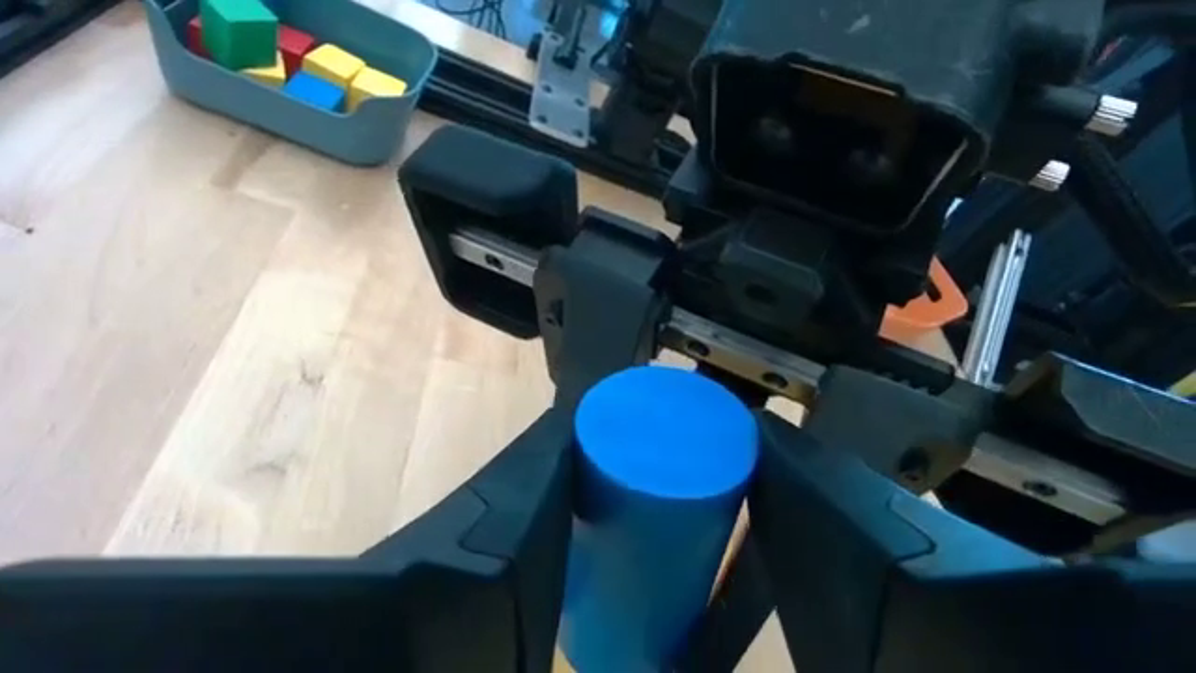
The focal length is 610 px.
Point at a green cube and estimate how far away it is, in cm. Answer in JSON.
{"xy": [230, 36], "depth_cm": 34.0}
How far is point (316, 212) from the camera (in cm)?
35.4
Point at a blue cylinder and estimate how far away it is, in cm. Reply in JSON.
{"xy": [662, 423], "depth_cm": 9.9}
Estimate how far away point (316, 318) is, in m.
0.309
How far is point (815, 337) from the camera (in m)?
0.136
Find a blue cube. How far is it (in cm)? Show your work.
Position in the image: (305, 86)
Edges: (290, 80), (342, 102)
Apparent size = sqrt((342 - 290)^2 + (102 - 80)^2) = 56 px
Actual size: about 3.4 cm
Distance from the camera = focal length * actual size / apparent size = 610 * 3.4 / 56 = 37.0 cm
